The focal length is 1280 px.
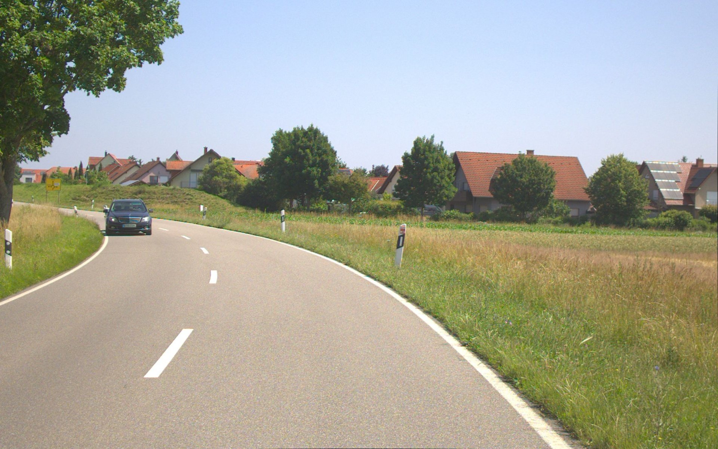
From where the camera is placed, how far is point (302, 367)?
11590 millimetres

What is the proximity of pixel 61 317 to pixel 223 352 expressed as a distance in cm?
446

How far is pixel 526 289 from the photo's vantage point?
772 inches

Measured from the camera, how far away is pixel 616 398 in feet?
27.3

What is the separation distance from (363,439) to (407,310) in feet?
29.7

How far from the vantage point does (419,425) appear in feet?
28.4

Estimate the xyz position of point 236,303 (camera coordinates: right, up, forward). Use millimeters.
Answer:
(-1727, -1188, 18359)

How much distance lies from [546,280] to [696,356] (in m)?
5.83

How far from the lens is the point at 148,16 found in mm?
40166

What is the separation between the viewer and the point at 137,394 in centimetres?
997

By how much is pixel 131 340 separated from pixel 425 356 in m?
3.36

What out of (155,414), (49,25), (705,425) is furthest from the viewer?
(49,25)

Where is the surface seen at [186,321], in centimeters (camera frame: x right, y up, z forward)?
(-208, -123, 1569)

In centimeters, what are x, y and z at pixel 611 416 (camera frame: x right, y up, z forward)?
(159, -121, 798)

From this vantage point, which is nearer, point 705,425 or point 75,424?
point 705,425

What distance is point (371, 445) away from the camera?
26.2ft

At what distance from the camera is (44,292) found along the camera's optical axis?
20742mm

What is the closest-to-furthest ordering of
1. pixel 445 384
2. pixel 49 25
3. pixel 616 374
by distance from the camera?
pixel 616 374 → pixel 445 384 → pixel 49 25

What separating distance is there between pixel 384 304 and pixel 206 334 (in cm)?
454

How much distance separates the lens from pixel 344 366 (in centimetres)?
1165

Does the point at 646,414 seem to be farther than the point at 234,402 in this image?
No

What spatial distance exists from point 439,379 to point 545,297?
8.04 metres

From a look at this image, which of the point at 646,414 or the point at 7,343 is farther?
the point at 7,343
